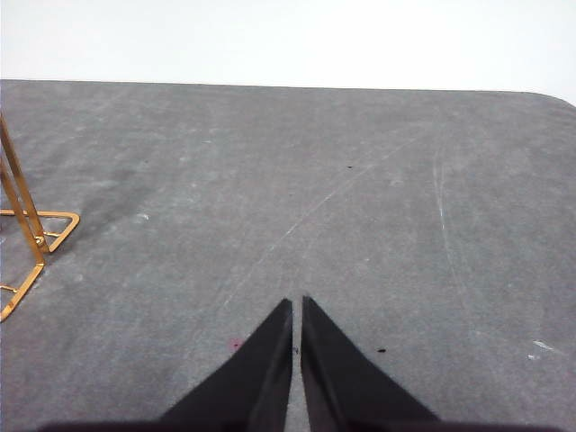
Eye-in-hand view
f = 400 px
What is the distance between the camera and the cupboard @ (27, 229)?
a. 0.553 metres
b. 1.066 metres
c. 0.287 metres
c. 0.287 metres

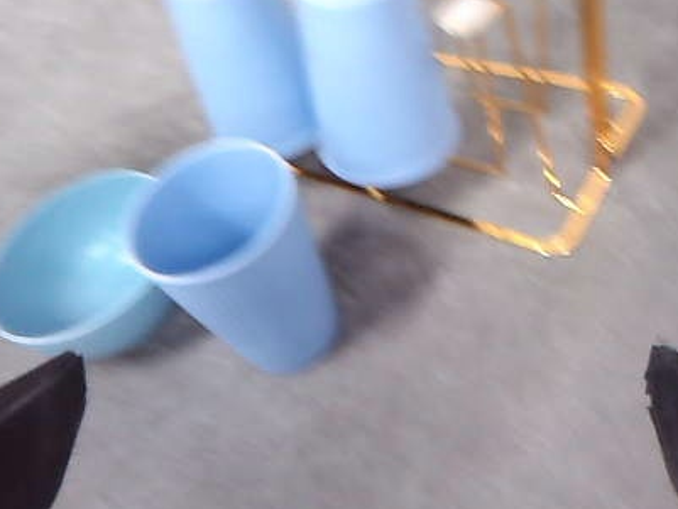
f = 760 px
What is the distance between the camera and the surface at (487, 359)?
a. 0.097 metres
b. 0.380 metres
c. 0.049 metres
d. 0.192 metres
b. 0.380 metres

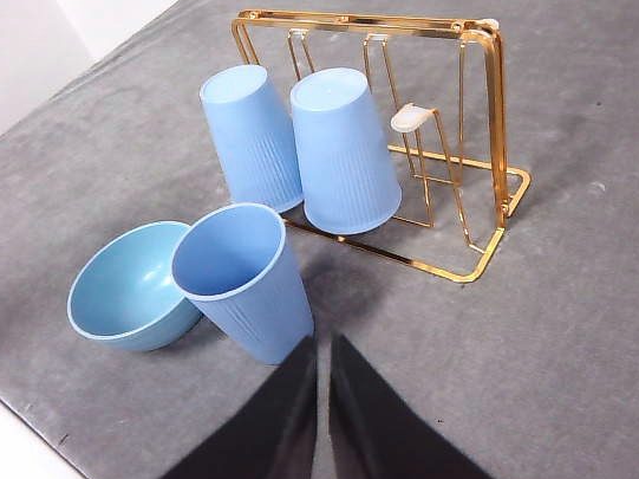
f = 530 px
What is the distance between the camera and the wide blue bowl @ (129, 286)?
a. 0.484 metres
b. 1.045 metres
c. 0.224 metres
a. 0.484 metres

